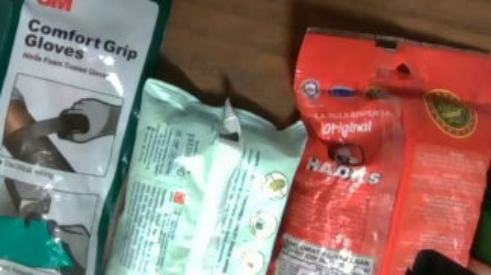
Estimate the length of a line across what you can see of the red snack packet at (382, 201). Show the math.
Physical size ≈ 8.9 cm
Opposite edges: (294, 186), (476, 219)
Size in the image = √((476 − 294)² + (219 − 186)²) = 185 px
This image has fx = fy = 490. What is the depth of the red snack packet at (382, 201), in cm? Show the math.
Depth = focal length × physical size / size in the image = 490 × 8.9 / 185 = 23.6 cm
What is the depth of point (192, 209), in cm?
22.4
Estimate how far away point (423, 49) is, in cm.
24.3
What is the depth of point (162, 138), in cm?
22.4
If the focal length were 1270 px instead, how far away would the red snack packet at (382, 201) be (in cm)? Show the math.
Depth = focal length × physical size / size in the image = 1270 × 8.9 / 185 = 61.1 cm
